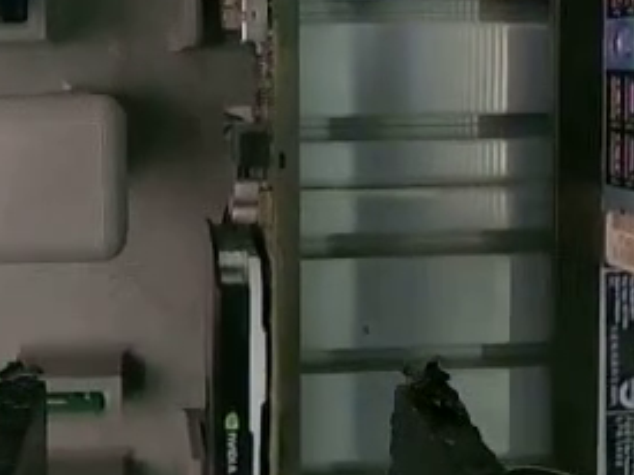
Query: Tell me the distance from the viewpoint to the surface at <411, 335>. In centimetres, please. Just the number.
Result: 32.6
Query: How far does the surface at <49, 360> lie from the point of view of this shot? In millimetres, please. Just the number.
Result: 293
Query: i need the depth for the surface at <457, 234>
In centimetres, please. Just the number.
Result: 32.3
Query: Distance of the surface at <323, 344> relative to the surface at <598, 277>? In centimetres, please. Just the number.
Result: 9.2
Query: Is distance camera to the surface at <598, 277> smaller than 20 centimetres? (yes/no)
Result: no
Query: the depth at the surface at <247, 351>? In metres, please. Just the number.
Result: 0.231
